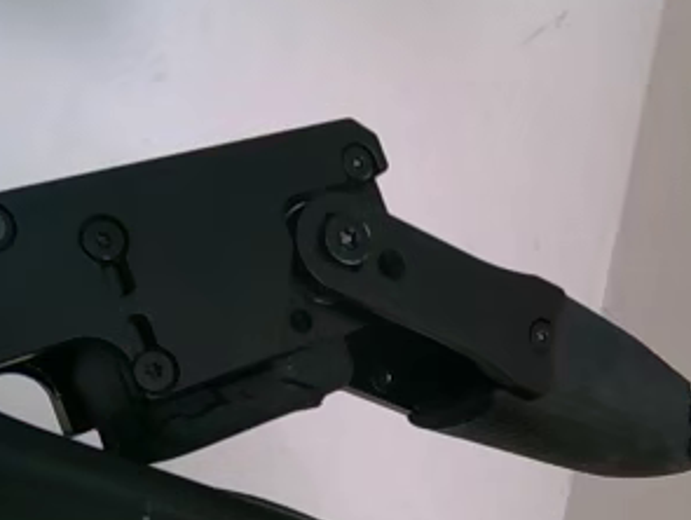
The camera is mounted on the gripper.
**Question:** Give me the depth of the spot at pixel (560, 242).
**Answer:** 59.0 centimetres.

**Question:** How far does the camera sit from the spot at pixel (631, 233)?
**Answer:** 77.3 centimetres or so.

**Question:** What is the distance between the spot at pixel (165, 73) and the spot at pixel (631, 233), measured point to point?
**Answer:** It's about 55.8 centimetres.

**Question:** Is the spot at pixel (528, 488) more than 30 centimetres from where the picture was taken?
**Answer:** yes

